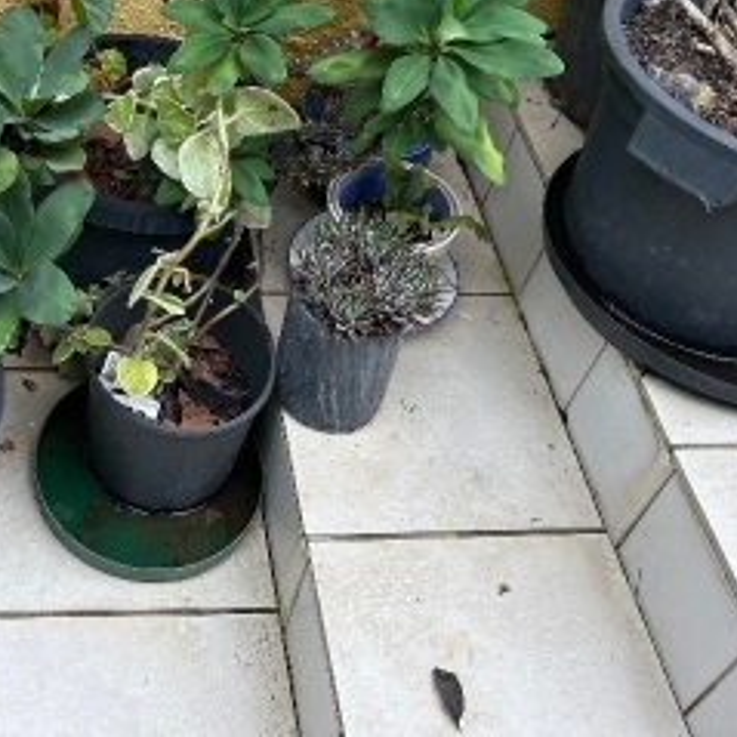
(1) If I'm looking through this camera, how far away is the green plastic saucer at (x=127, y=522)?
[a] 1.20 metres
[b] 1.90 metres
[c] 4.75 metres
[d] 3.01 metres
Solution: b
(2) Could you tell me how far apart pixel (x=707, y=275) and the green plastic saucer at (x=127, y=522) really are?
[a] 0.30 metres
[b] 0.64 metres
[c] 0.14 metres
Solution: b
(3) How far from pixel (x=485, y=424) is pixel (x=63, y=146)?
[a] 0.55 metres
[b] 1.18 metres
Solution: a
(4) Give the depth of pixel (x=707, y=275) relative to the camera.
[a] 0.93 metres
[b] 1.78 metres
Solution: b
(5) how far away is pixel (x=485, y=424) from the camera in this shot
[a] 0.80 metres
[b] 1.24 metres
[c] 1.93 metres
Solution: c
(6) Along the viewing direction, how far away is pixel (x=63, y=146)?
[a] 1.78 metres
[b] 0.90 metres
Solution: a
(7) Tell me the distance between the camera and pixel (x=716, y=69).
[a] 1.84 metres
[b] 1.06 metres
Solution: a
